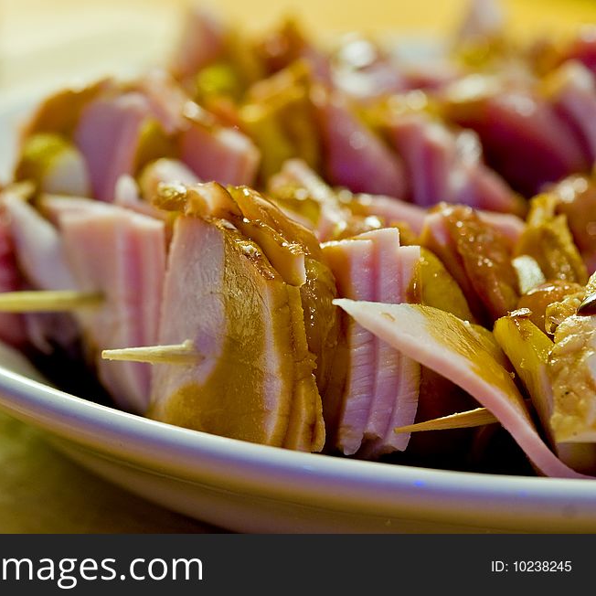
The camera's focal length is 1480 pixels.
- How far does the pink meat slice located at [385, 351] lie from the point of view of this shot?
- 242 millimetres.
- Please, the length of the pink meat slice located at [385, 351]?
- 36 millimetres.
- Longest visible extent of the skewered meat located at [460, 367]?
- 48 millimetres.
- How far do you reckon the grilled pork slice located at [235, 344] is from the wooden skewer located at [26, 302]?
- 62 millimetres.
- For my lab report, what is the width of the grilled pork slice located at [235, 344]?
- 26 millimetres.
